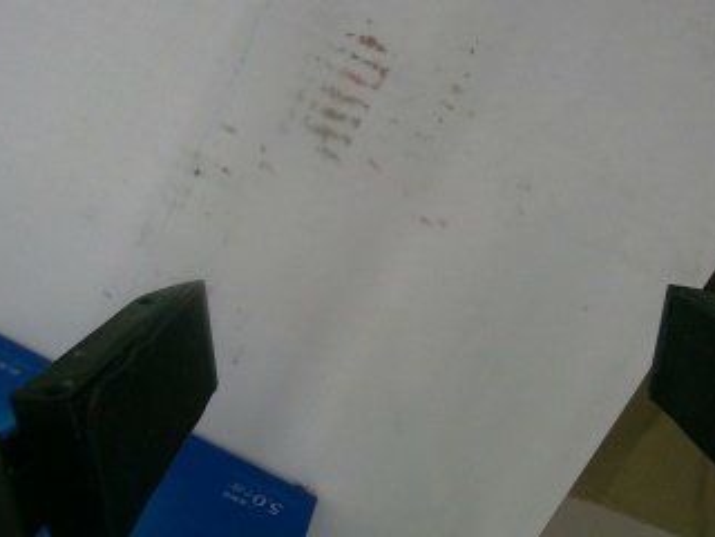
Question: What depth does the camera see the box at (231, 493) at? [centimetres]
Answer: 27.6 cm, roughly.

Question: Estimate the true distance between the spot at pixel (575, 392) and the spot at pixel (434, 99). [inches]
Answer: Looks like 7.6 in.

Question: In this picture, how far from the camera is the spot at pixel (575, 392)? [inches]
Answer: It's roughly 11.3 in from the lens.

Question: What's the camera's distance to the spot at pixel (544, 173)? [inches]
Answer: I'd estimate 10.8 in.

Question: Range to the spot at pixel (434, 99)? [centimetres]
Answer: The camera is 27.3 cm from the spot at pixel (434, 99).

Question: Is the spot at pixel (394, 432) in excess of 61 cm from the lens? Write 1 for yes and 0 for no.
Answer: 0

